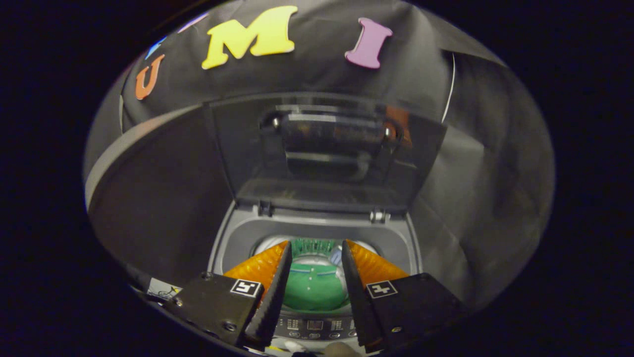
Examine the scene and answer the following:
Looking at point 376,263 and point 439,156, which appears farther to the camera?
point 439,156

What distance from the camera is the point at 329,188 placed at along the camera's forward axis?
283 mm

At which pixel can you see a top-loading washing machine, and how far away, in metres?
[233, 238], 0.237 metres

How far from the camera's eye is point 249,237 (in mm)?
266

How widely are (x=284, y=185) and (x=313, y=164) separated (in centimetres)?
7.4

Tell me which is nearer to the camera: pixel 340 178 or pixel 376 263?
pixel 376 263

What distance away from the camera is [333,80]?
0.435m

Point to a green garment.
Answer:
[314,287]

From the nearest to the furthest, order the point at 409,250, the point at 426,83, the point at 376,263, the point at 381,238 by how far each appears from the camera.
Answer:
the point at 376,263 < the point at 409,250 < the point at 381,238 < the point at 426,83

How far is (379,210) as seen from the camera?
0.991ft

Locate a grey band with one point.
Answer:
(124, 148)

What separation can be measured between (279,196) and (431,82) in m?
0.662

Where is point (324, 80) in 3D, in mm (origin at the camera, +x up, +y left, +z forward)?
(384, -8, 432)

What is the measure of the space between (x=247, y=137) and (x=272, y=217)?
0.552 feet

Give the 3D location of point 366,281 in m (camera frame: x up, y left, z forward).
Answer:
(-0.073, -0.028, 0.077)

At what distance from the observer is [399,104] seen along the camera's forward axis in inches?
18.81

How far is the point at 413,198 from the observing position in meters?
0.275

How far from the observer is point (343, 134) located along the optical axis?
0.208m

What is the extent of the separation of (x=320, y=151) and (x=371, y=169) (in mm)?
90

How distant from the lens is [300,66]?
38.7 cm
